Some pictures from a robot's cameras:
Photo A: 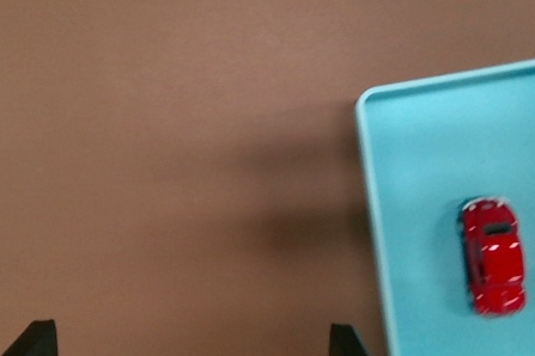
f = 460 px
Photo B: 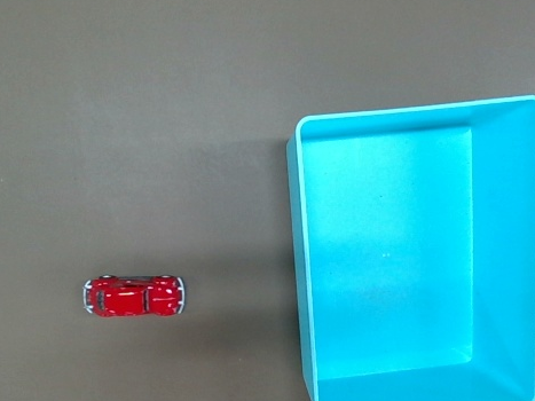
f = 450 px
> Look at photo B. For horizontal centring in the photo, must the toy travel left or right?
right
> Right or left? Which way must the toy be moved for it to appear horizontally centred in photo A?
left
